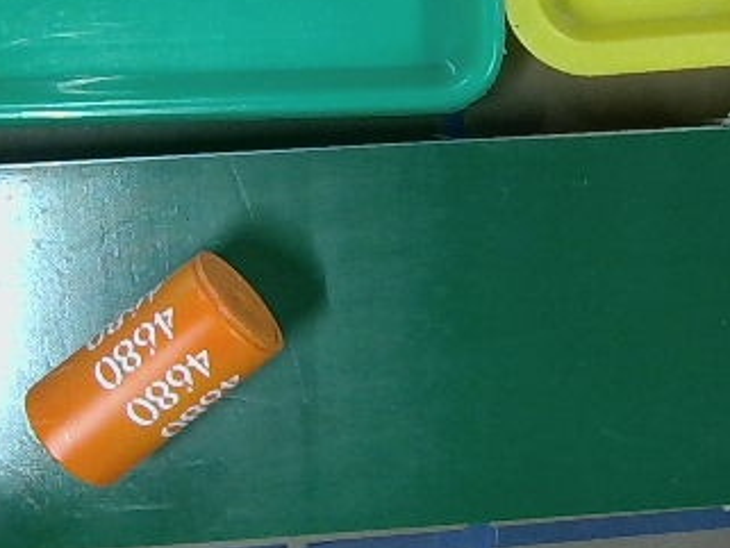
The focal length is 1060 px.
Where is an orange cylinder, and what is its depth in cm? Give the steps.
Position in the image: (201, 333)
Opposite edges: (50, 454), (254, 289)
Span in pixels = sqrt((254 - 50)^2 + (454 - 289)^2) = 262 px
True span: about 9.2 cm
Distance = focal length * true span / span in pixels = 1060 * 9.2 / 262 = 37.2 cm
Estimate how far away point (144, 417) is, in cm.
38.0
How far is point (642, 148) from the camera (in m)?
0.404
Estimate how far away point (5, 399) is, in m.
0.399
